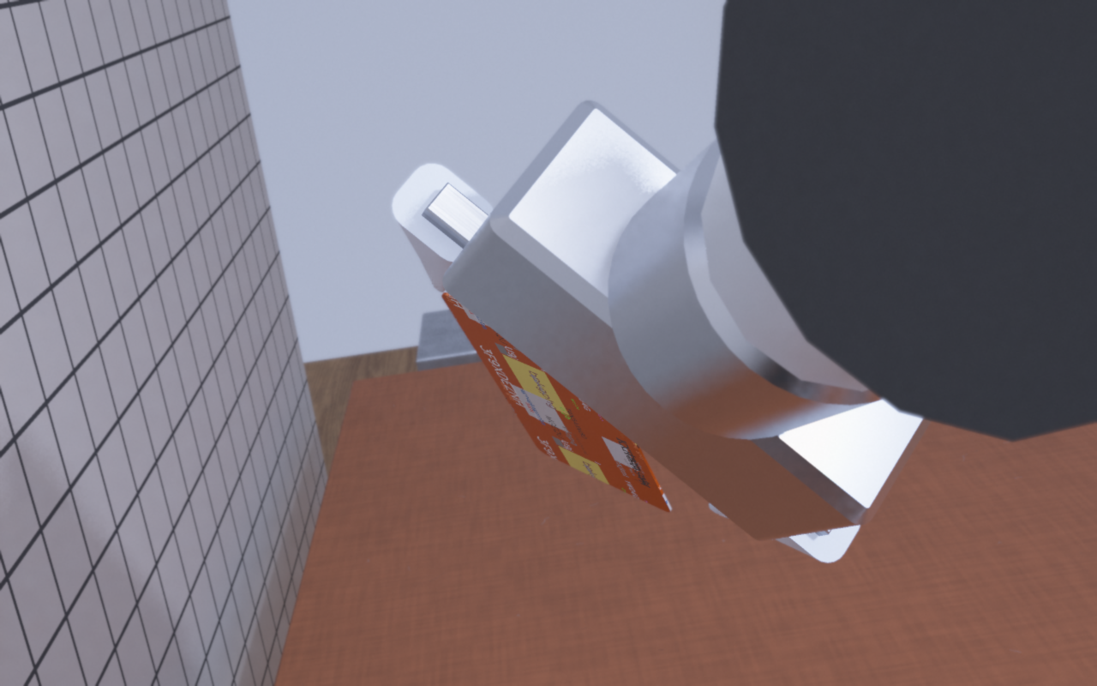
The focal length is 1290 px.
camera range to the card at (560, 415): 38 centimetres.
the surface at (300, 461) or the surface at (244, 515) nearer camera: The surface at (244, 515).
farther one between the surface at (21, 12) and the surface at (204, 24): The surface at (204, 24).
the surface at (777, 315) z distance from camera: 20 centimetres.
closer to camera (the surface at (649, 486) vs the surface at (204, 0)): The surface at (649, 486).
